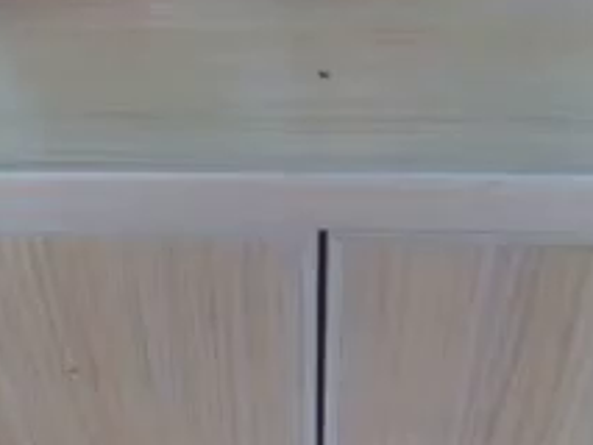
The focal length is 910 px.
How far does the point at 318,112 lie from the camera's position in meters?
0.239

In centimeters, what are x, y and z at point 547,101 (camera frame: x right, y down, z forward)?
(6.3, -3.0, 24.2)

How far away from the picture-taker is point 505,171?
0.221 m

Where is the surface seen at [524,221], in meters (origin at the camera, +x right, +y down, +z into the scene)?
(0.053, 0.000, 0.220)

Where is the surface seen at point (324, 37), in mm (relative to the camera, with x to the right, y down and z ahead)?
(7, -51, 265)

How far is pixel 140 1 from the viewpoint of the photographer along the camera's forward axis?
0.931ft

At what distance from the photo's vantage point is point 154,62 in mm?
259

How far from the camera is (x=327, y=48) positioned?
0.261 metres

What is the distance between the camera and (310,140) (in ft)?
0.755

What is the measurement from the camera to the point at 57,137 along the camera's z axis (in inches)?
9.16

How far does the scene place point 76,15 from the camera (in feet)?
0.912

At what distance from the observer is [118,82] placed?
251 millimetres

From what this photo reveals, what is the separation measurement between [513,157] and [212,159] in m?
0.072
